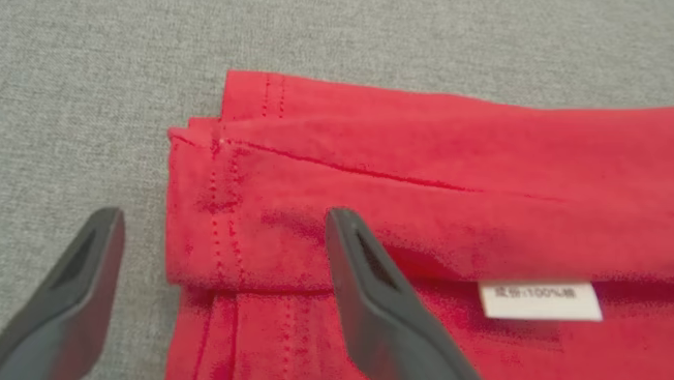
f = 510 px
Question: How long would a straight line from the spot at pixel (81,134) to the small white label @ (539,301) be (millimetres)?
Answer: 133 mm

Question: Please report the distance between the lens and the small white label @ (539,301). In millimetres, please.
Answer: 136 mm

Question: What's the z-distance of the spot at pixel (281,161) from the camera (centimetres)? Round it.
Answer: 12 cm

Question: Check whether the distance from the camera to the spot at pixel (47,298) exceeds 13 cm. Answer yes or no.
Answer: no

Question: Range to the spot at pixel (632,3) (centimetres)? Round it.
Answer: 28 cm

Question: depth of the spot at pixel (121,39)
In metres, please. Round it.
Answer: 0.17 m

